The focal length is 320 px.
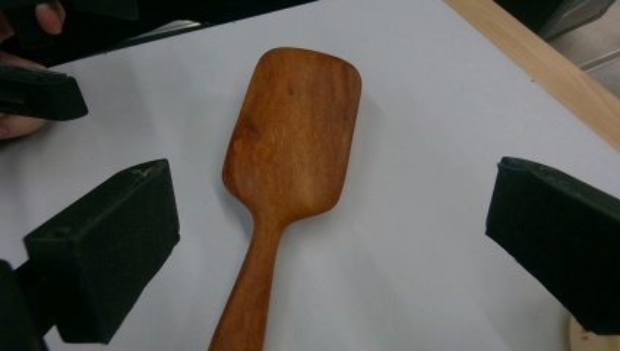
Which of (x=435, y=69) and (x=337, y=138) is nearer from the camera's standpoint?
(x=337, y=138)

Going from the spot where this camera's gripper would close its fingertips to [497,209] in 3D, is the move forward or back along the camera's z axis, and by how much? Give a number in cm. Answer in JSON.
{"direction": "back", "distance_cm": 2.6}

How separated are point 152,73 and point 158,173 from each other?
253mm

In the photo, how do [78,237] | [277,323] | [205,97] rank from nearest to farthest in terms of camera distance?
[78,237] → [277,323] → [205,97]

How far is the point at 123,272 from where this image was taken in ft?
0.22

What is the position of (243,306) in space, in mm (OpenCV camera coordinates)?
(-38, 75, 181)

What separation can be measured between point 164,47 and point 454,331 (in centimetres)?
34.1

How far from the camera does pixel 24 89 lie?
0.462 feet

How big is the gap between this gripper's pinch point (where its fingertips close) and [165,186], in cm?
5.5

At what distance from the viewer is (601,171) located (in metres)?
0.28

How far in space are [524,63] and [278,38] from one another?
0.951ft

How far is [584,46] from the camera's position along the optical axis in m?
1.59

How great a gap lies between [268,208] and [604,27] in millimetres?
2330

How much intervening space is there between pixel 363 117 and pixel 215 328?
0.20 metres

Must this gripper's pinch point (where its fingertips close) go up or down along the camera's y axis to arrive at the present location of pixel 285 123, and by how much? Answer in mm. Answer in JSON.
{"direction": "up", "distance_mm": 41}

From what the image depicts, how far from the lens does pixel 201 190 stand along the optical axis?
0.778ft

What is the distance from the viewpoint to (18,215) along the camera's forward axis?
0.22 meters

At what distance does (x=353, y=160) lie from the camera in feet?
0.86

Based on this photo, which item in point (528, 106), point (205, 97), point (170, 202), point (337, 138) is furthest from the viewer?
point (528, 106)

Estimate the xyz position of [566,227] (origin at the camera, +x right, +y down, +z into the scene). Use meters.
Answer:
(0.055, 0.011, 0.068)

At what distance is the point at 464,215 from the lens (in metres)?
0.25

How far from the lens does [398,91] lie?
1.007 ft

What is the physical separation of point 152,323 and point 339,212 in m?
0.14

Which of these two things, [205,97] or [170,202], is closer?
[170,202]

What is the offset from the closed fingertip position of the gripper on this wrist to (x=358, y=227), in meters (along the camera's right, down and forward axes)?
(0.028, 0.032, 0.122)

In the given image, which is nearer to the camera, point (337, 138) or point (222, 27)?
point (337, 138)

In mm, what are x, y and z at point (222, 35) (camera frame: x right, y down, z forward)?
(-88, -142, 322)
